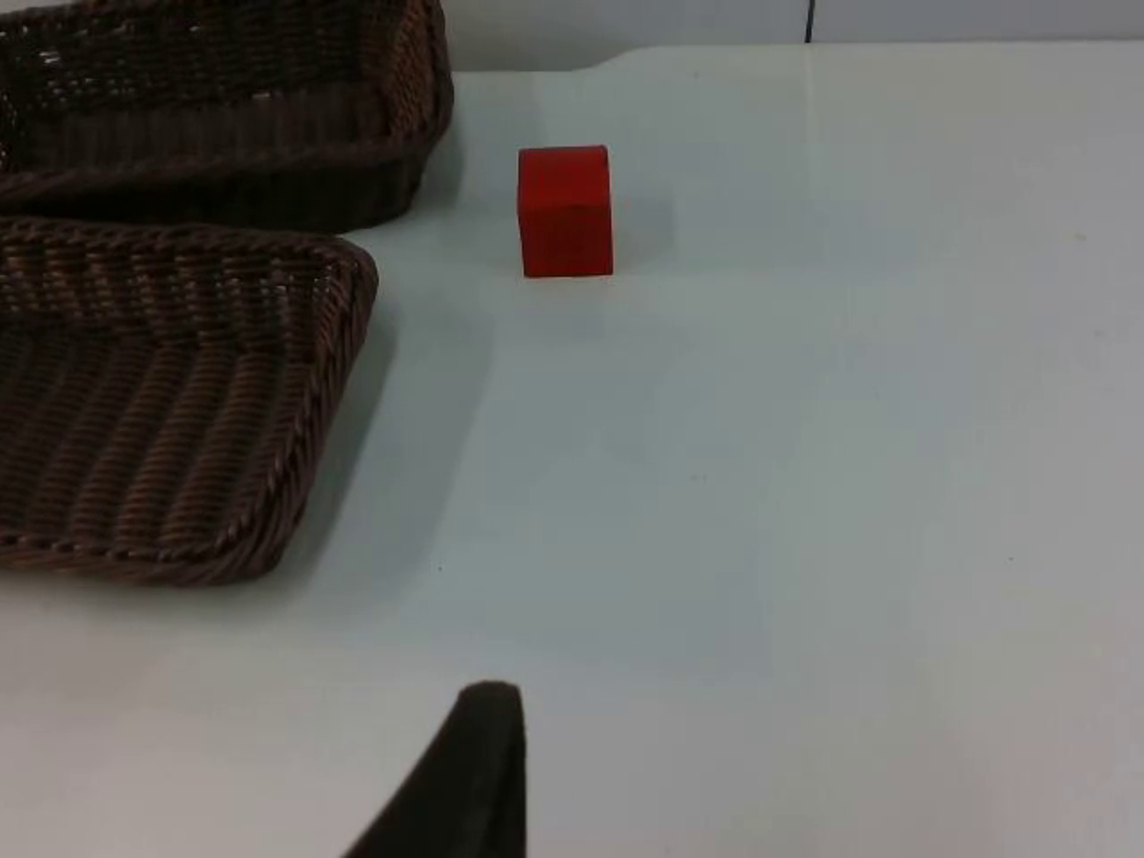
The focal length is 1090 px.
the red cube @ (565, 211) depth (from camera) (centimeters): 56
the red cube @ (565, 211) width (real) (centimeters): 5
